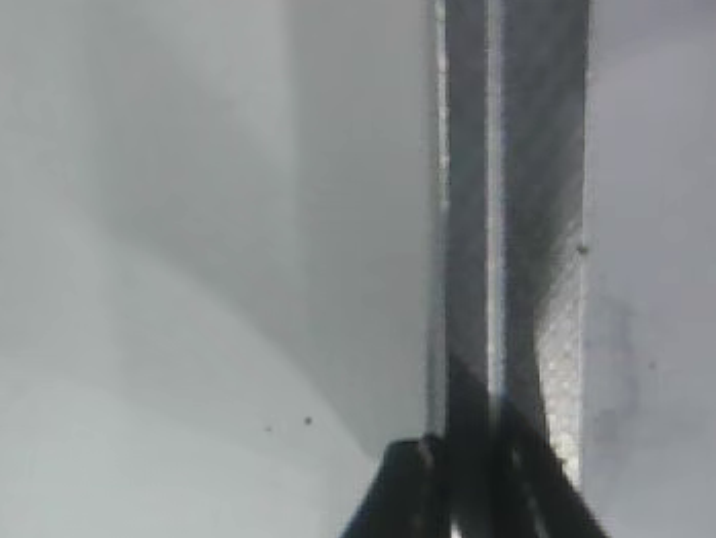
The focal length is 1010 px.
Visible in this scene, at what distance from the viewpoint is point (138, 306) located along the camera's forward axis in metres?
0.122

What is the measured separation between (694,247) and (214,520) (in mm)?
70

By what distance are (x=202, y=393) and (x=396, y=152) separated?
0.127ft

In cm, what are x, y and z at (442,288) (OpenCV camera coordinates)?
(1.0, 0.2, 12.0)

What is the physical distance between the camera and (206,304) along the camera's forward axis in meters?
0.122

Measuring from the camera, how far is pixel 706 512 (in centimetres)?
12.8

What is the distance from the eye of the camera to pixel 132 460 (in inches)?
5.12

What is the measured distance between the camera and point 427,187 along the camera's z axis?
4.56 inches

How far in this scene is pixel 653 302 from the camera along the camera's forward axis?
0.385ft

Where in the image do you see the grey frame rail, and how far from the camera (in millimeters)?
(513,161), 112 millimeters

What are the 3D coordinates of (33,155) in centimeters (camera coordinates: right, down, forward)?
(-3.6, -1.3, 11.6)

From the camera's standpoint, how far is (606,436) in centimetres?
12.4

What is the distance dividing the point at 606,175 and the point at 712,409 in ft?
0.111

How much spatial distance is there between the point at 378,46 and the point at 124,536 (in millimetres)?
71

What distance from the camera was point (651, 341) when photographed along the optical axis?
4.69 inches
